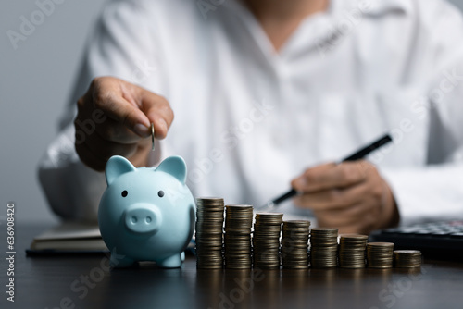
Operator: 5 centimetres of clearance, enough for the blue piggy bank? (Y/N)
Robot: N
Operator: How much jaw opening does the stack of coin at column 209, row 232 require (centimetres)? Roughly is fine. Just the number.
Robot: 2
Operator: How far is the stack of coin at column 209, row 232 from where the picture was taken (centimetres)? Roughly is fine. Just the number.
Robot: 66
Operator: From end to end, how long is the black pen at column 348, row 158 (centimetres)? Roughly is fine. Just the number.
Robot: 15
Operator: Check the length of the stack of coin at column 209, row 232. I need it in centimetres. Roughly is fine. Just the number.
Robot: 5
